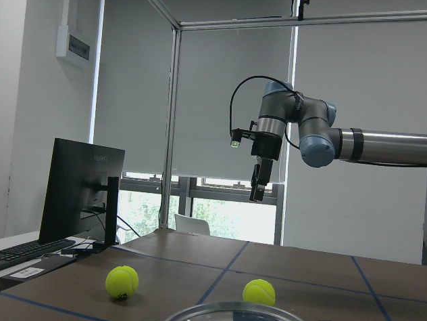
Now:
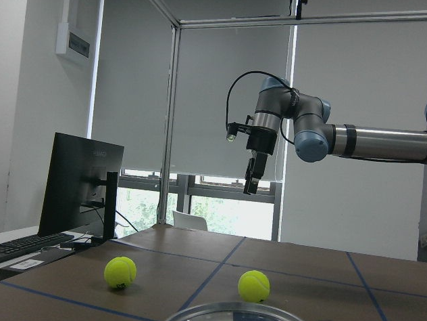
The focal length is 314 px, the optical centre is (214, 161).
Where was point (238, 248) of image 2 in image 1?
[241, 253]
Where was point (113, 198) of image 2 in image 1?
[115, 203]
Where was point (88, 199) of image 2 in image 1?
[89, 204]
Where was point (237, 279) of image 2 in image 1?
[242, 287]
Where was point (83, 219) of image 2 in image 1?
[84, 224]
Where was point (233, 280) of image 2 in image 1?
[237, 288]
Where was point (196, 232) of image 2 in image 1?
[198, 237]
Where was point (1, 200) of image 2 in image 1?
[2, 204]
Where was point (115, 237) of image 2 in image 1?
[116, 242]
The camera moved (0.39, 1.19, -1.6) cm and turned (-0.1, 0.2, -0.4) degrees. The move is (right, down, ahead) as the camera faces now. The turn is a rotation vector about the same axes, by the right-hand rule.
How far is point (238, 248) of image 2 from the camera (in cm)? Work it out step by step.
In image 1: (241, 253)
Lens distortion: small
With the camera's turn undone = (241, 253) rotated by (0.1, -0.2, 0.4) degrees = (239, 253)
Parallax in y = 253 - 248 = 5 px, too small to triangulate
Depth by eye ~ 111.1 cm
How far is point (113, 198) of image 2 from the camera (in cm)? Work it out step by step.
In image 1: (115, 203)
Lens distortion: small
With the camera's turn undone = (115, 203) rotated by (0.1, -0.2, 0.4) degrees = (114, 202)
Parallax in y = 202 - 198 = 4 px, too small to triangulate
Depth by eye ~ 119.7 cm
